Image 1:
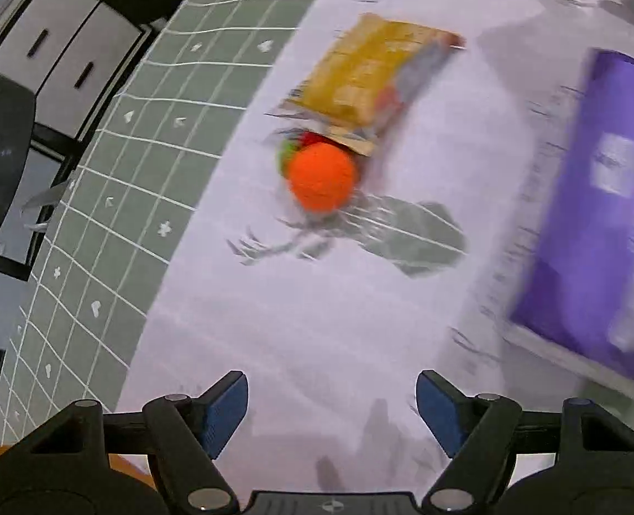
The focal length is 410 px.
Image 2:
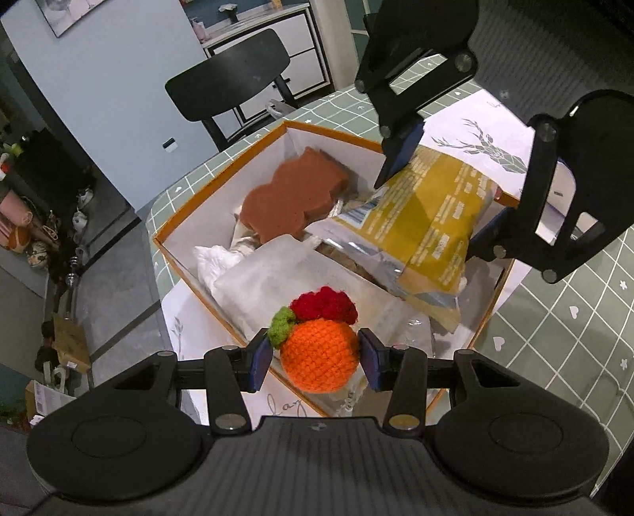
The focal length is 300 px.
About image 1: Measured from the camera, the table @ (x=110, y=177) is 378 millimetres away.
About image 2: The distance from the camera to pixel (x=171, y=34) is 1115 millimetres.
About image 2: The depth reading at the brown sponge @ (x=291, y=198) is 311 millimetres.
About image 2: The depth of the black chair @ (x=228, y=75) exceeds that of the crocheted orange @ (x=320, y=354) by 612 millimetres.
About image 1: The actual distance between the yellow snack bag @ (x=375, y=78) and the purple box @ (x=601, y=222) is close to 162 millimetres.
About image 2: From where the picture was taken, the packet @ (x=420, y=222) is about 144 millimetres away.
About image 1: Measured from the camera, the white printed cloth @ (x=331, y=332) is 238 millimetres away.
